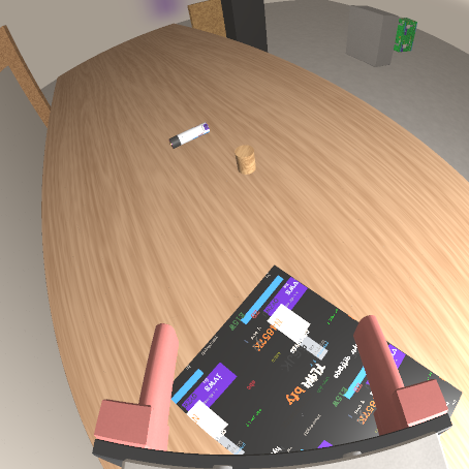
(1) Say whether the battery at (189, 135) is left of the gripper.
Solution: yes
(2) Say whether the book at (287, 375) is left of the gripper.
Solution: no
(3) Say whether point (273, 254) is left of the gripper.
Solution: no
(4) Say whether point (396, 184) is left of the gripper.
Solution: no
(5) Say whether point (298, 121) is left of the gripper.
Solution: no
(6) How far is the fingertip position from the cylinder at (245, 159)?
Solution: 26.3 cm
